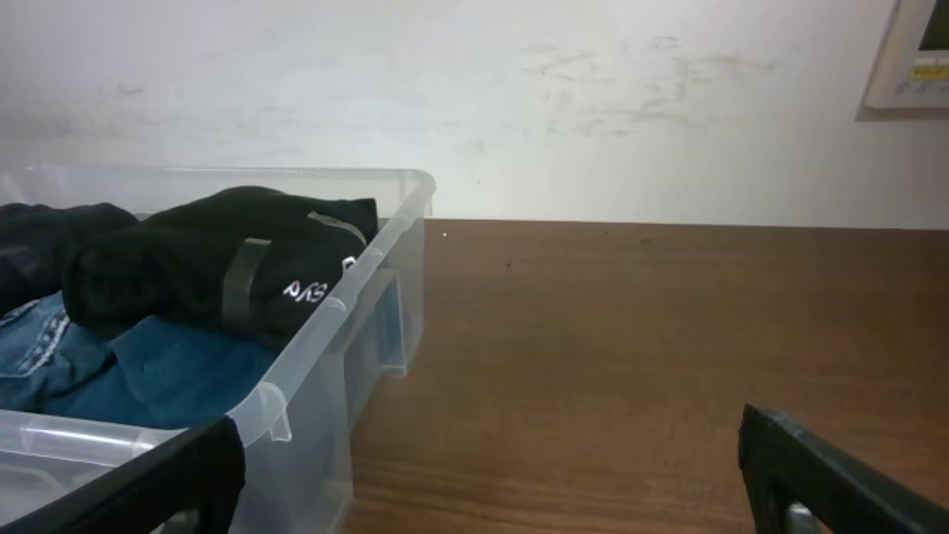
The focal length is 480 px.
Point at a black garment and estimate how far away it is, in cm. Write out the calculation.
Position in the image: (146, 272)
Opposite edges: (75, 254), (341, 273)
Size in the image = sqrt((341 - 75)^2 + (273 - 254)^2) = 267 px
Actual size ≈ 13.0 cm
Depth = focal length * actual size / size in the image = 480 * 13.0 / 267 = 23.4 cm
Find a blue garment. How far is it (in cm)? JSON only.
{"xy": [54, 353], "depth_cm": 24.1}
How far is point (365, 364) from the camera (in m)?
0.31
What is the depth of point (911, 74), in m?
0.51
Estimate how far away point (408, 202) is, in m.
0.32
